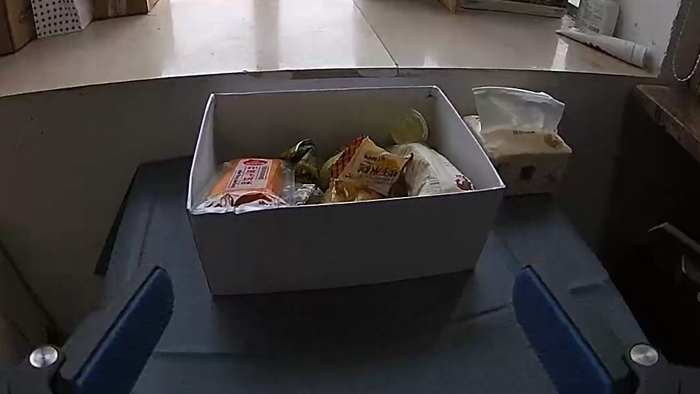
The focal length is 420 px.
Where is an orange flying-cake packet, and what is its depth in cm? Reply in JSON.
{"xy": [366, 164], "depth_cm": 44.1}
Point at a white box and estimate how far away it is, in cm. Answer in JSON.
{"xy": [396, 238], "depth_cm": 37.8}
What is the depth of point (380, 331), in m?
0.370
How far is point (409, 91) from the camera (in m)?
0.526
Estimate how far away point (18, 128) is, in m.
0.486
